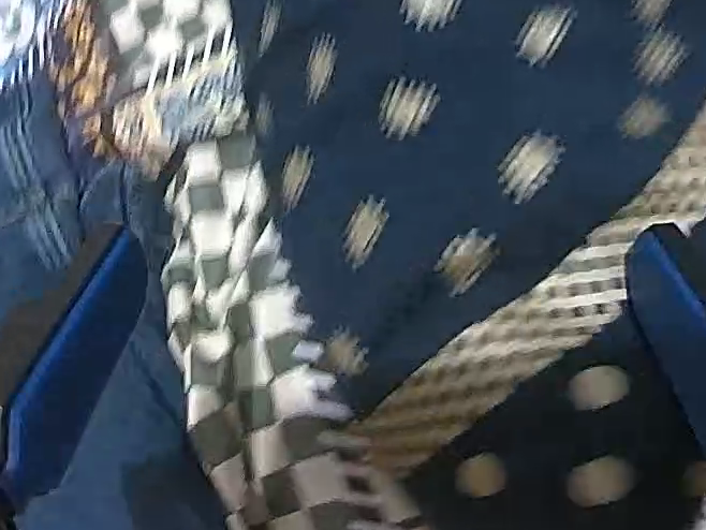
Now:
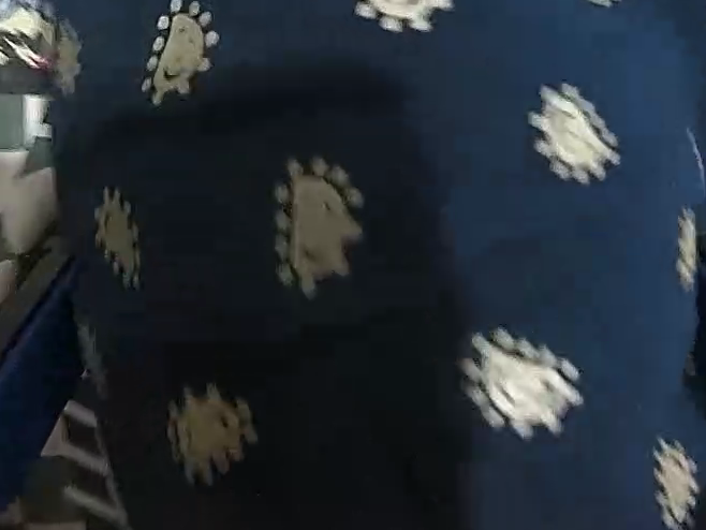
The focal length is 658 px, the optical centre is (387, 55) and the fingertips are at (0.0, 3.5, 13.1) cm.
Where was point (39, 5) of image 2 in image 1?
[242, 95]
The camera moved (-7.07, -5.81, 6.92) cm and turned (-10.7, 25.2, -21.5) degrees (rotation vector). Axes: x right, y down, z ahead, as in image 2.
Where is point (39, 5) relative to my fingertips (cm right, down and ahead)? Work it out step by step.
Same point in image 1: (242, 95)
Lens distortion: significant, but it mostly cancels in the depth
Without the rotation = (242, 95) rotated by (10.7, -25.2, 21.5) degrees = (-99, -167)
Shift in y = -167 - 5 = -172 px
Pixels from centre = -167 - 55 = -222 px
Depth = (focal length * move down - pixels from centre * move ahead) / shift = (658 * (-5.81) - (-222) * 6.92) / (-172) = (-3822.98 - (-1536.24)) / (-172) = -2286.74 / (-172) = 13.3 cm
Right of the camera: about -7.8 cm
Down from the camera: about -1.1 cm
Offset = (right, down, depth) - fingertips = (-7.8, -1.1, 13.3) - (0.0, 3.5, 13.1) = (-7.8, -4.6, 0.2) cm
Between the fingers? no
